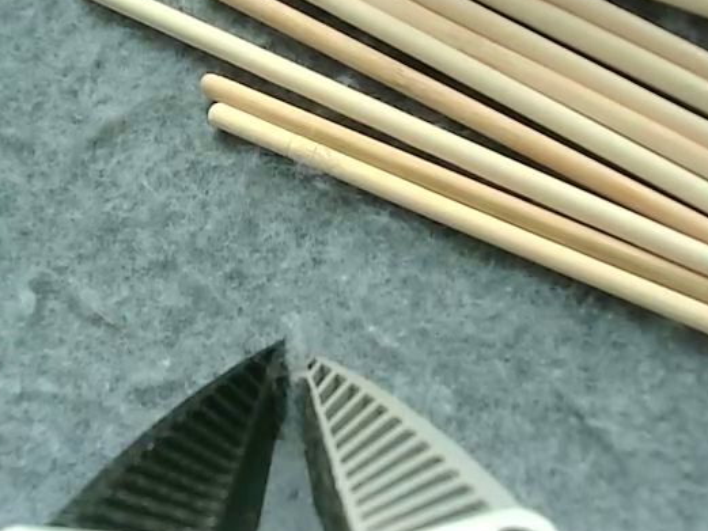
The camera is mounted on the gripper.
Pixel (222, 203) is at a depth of 14.0 centimeters.
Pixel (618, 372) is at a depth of 13.4 centimeters.
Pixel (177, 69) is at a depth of 14.3 centimeters.
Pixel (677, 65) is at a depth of 13.5 centimeters.
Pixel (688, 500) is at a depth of 13.1 centimeters.
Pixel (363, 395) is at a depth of 10.2 centimeters.
